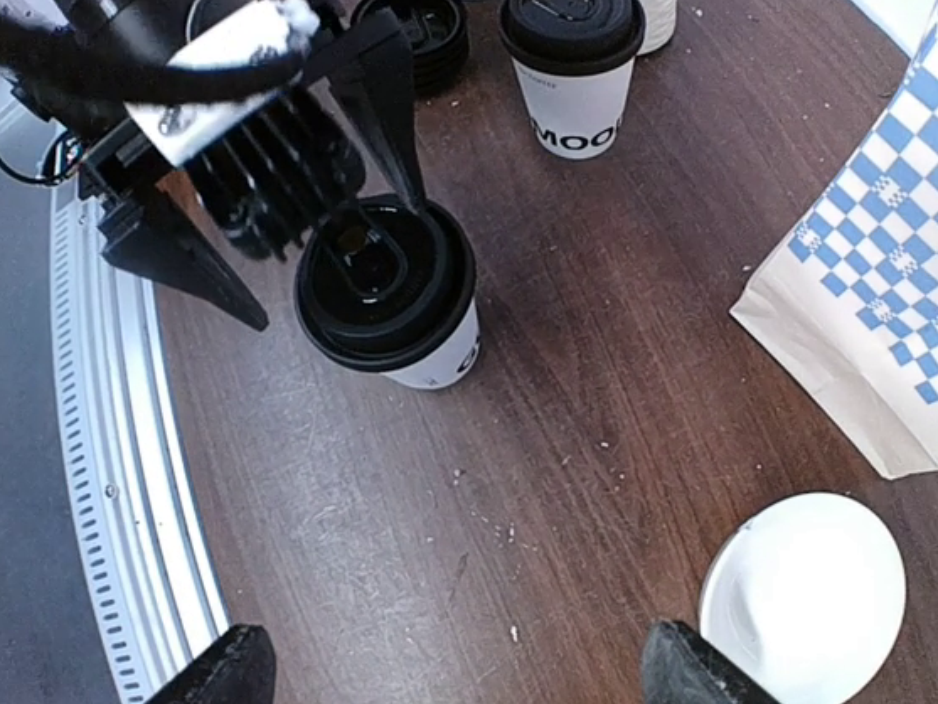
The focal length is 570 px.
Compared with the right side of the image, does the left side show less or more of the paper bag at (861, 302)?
less

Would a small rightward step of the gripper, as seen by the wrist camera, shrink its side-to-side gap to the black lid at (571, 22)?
yes

